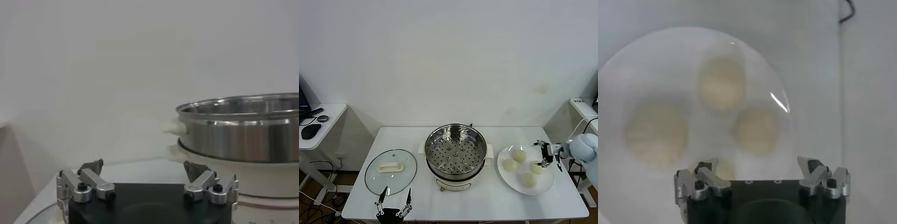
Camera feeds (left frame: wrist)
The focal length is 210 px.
the surface at 266,154 camera distance - 29 centimetres
the surface at 266,154 to the surface at 268,124 straight line - 4 centimetres
the surface at 113,9 depth from viewpoint - 71 centimetres
camera depth of the steamer at 260,130 - 29 centimetres
depth difference (the surface at 66,142 farther than the surface at 268,124) - 44 centimetres
farther one between the surface at 243,213 and the surface at 158,62 - The surface at 158,62
real distance the steamer at 260,130 to the surface at 113,9 - 63 centimetres
